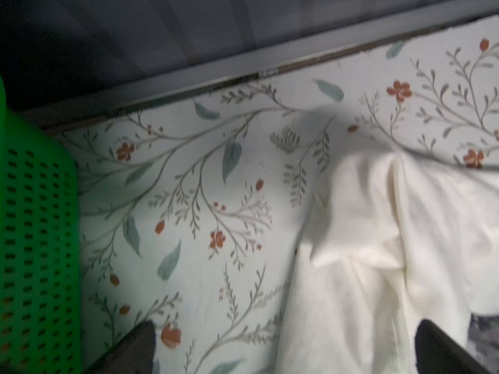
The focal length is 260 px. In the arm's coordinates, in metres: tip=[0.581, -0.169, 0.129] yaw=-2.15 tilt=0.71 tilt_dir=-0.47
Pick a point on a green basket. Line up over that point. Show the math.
Green basket: pixel (16, 278)
Going straight down, the gripper lands at: (294, 294)
Offset right in the image ~ -0.153 m
Offset up in the image ~ 0.017 m
Image right, in the arm's axes = (cos(yaw), sin(yaw)) = (cos(-2.15), sin(-2.15)) = (-0.547, -0.837)
Image up, in the arm's axes = (-sin(yaw), cos(yaw)) = (0.837, -0.547)
Move = offset right * image right + offset up * image up = -0.153 * (-0.547, -0.837) + 0.017 * (0.837, -0.547) = (0.098, 0.119) m
Target = tip + move = (0.581, -0.169) + (0.098, 0.119) = (0.679, -0.050) m
Length of the move = sqrt(0.098**2 + 0.119**2) = 0.154 m
Lined up before the move (within 0.02 m)? 0.154 >= 0.02, so no
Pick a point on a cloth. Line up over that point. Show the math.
Cloth: pixel (430, 240)
Going straight down, the gripper lands at: (294, 294)
Offset right in the image ~ 0.098 m
Offset up in the image ~ 0.035 m
Image right, in the arm's axes = (cos(yaw), sin(yaw)) = (cos(-2.15), sin(-2.15)) = (-0.547, -0.837)
Image up, in the arm's axes = (-sin(yaw), cos(yaw)) = (0.837, -0.547)
Move = offset right * image right + offset up * image up = 0.098 * (-0.547, -0.837) + 0.035 * (0.837, -0.547) = (-0.024, -0.101) m
Target = tip + move = (0.581, -0.169) + (-0.024, -0.101) = (0.557, -0.270) m
Length of the move = sqrt((-0.024)**2 + (-0.101)**2) = 0.104 m
Lined up before the move (within 0.02 m)? 0.104 >= 0.02, so no
